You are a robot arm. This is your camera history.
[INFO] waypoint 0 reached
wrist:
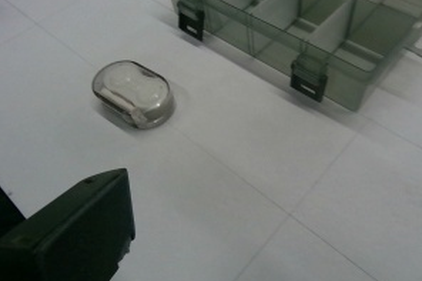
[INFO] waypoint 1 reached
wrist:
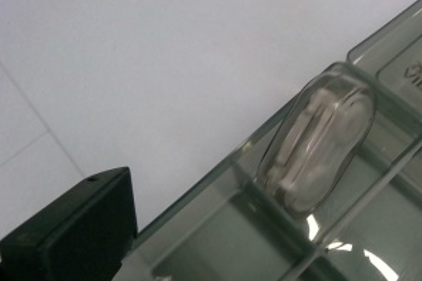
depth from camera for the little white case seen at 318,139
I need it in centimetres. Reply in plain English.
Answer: The little white case seen at 318,139 appears at a camera distance of 12.1 cm.
